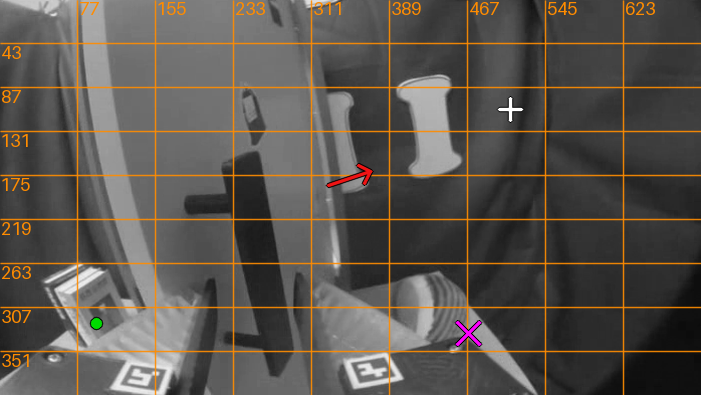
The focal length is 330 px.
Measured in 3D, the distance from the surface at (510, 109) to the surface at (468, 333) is 68 cm.
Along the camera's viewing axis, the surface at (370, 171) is 94 cm out.
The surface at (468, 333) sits 66 cm from the camera.
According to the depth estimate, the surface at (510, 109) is 87 cm from the camera.
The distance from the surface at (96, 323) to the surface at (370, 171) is 87 cm.
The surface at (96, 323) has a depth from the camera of 58 cm.
